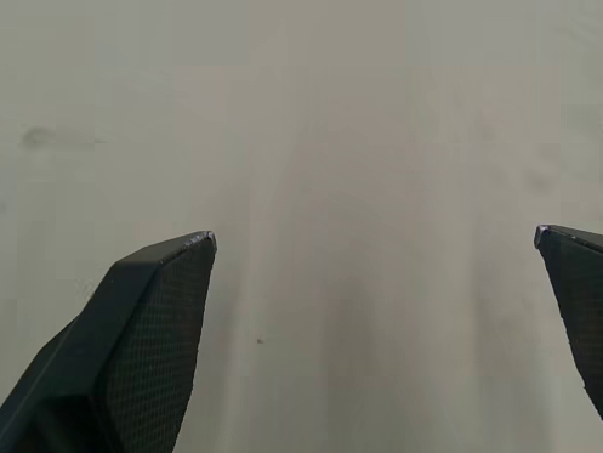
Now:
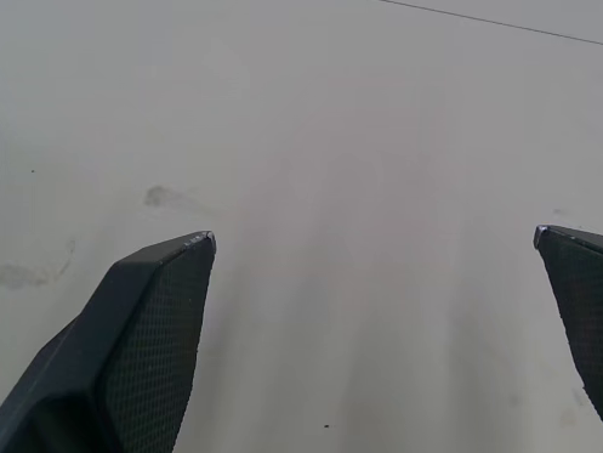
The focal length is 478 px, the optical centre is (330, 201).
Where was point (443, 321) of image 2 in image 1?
[359, 230]
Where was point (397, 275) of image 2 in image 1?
[311, 190]
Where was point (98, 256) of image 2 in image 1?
[0, 210]
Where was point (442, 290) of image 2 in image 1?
[357, 200]
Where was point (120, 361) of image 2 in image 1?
on the gripper
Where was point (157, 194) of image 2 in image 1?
[57, 141]
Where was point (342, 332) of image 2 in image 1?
[256, 253]
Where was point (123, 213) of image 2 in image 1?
[23, 164]
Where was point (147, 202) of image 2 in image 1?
[47, 149]
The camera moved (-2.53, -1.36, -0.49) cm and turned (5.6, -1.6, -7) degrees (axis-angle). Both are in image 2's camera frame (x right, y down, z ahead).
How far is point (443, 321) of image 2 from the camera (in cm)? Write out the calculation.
Same point in image 1: (359, 230)
Lens distortion: small
Corrected for the turn = (359, 230) rotated by (-5.6, 1.6, 7) degrees = (366, 282)
Shift in x = 366 − 443 = -77 px
Pixels from centre = 366 − 330 = 36 px
Depth = (focal length × move right − pixels from centre × move ahead) ÷ shift = (478 × (-2.53) − 36 × (-0.49)) ÷ (-77) = (-1209.34 − (-17.64)) ÷ (-77) = -1191.7 ÷ (-77) = 15.5 cm
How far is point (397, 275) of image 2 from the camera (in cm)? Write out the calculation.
Same point in image 1: (311, 190)
Lens distortion: small
Corrected for the turn = (311, 190) rotated by (-5.6, 1.6, 7) degrees = (323, 235)
Shift in x = 323 − 397 = -74 px
Pixels from centre = 323 − 330 = -7 px
Depth = (focal length × move right − pixels from centre × move ahead) ÷ shift = (478 × (-2.53) − (-7) × (-0.49)) ÷ (-74) = (-1209.34 − 3.43) ÷ (-74) = -1212.77 ÷ (-74) = 16.4 cm
